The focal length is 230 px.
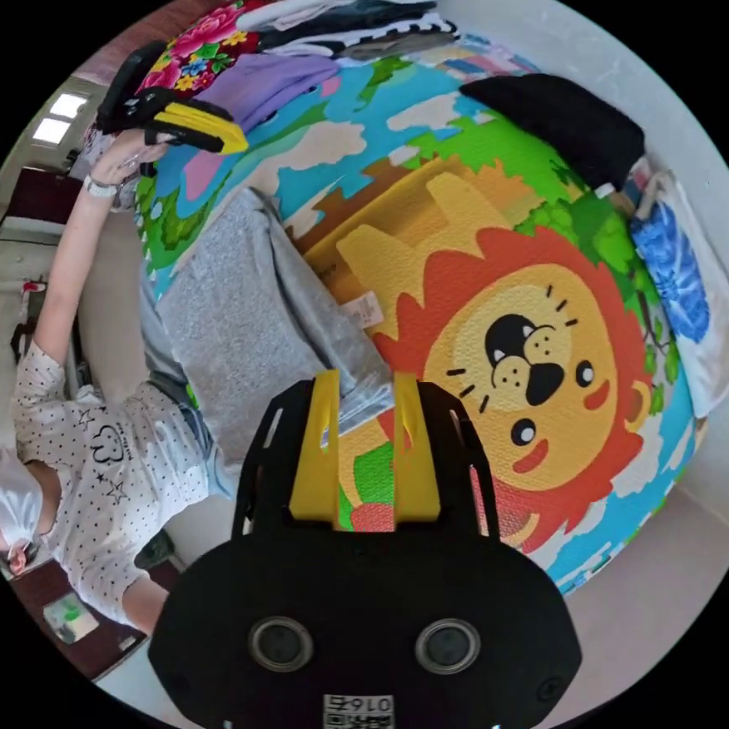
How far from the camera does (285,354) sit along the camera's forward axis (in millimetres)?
297

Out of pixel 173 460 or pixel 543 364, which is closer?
pixel 543 364

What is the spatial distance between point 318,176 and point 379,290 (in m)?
0.231

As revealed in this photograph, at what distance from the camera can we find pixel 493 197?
25.6cm

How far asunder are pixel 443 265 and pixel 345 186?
19.4cm

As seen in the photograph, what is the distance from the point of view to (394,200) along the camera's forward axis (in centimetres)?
28.6

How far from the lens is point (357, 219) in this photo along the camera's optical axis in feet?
0.980

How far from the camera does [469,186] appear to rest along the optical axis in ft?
0.859

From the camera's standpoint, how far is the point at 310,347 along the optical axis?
0.282m

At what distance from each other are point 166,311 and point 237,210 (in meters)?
0.223

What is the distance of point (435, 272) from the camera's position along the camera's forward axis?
0.281 metres

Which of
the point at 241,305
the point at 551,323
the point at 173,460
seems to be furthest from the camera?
the point at 173,460

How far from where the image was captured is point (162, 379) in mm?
605

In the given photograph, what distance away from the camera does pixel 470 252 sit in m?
0.270

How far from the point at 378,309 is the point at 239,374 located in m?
0.225

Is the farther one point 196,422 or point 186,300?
point 196,422

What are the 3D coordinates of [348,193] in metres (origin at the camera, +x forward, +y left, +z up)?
(0.300, 0.024, 0.258)

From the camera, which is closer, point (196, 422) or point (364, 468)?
point (364, 468)

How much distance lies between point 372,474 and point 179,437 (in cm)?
60.7

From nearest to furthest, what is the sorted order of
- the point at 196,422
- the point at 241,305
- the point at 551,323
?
the point at 551,323
the point at 241,305
the point at 196,422

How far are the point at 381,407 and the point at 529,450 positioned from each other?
0.715 ft

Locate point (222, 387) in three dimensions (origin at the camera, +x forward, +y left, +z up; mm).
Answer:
(333, 228, -35)

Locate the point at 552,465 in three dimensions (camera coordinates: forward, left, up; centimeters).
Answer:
(25.1, -27.4, -14.3)
